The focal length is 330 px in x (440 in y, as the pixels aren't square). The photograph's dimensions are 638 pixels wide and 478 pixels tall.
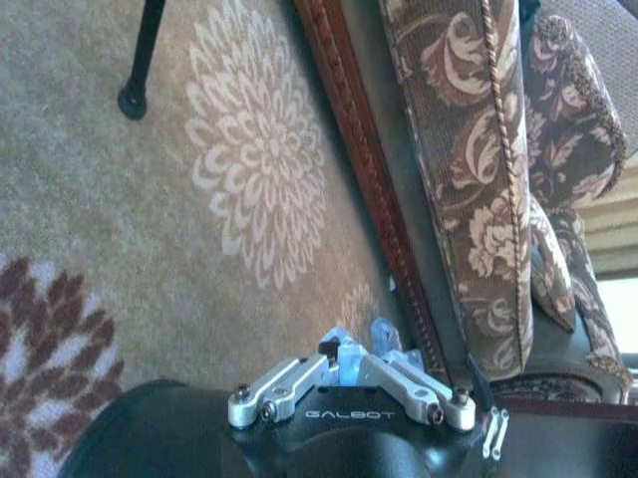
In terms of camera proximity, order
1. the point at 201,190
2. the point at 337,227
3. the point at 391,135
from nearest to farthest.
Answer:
the point at 201,190, the point at 391,135, the point at 337,227

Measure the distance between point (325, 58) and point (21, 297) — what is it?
24.08 inches

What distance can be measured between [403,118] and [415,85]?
0.118 metres

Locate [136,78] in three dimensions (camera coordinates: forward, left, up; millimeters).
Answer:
(383, 223, 147)

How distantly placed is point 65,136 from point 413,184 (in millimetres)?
718

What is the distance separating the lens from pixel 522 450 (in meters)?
0.620

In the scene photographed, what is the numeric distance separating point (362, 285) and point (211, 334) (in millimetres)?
605

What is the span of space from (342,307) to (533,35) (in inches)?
38.43

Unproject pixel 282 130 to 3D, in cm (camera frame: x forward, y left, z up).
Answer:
(72.6, 9.2, 18.8)

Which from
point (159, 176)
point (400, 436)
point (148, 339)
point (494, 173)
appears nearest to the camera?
point (400, 436)

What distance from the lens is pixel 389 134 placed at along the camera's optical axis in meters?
0.793

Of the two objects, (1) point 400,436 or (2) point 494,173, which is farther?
(2) point 494,173

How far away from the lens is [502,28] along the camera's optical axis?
0.573m

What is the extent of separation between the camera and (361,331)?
0.999 metres

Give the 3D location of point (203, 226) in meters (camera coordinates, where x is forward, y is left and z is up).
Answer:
(0.517, 0.191, 0.020)

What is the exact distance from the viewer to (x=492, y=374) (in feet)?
3.624

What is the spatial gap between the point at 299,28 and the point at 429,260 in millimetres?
618

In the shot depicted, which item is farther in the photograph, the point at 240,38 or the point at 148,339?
the point at 240,38

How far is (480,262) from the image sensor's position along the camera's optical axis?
0.834 m

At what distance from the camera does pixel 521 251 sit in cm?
83.7

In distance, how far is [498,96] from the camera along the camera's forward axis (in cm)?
62.0

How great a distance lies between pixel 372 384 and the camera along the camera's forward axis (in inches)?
6.31
